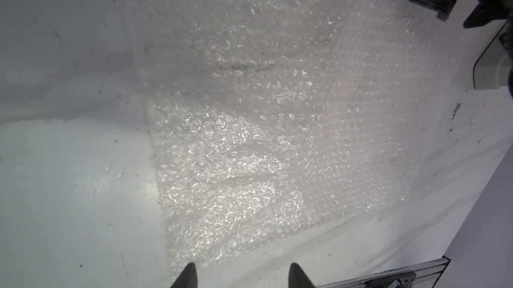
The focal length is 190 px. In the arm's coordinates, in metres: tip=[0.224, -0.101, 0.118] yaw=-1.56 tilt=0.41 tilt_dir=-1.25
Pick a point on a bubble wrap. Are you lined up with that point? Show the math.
Bubble wrap: pixel (297, 101)
Going straight down, the gripper lands at: (206, 187)
Gap right in the image ≈ 0.096 m
Gap up in the image ≈ 0.072 m
Image right, in the arm's axes = (cos(yaw), sin(yaw)) = (cos(-1.56), sin(-1.56)) = (0.011, -1.000)
Image up, in the arm's axes = (-sin(yaw), cos(yaw)) = (1.000, 0.011)
Move = gap right × image right + gap up × image up = 0.096 × (0.011, -1.000) + 0.072 × (1.000, 0.011) = (0.073, -0.095) m
New position = tip + move = (0.224, -0.101) + (0.073, -0.095) = (0.297, -0.196) m
Distance to move = √(0.073² + (-0.095)²) = 0.120 m
Lined up (within 0.02 m)? 0.120 ≥ 0.02, so no
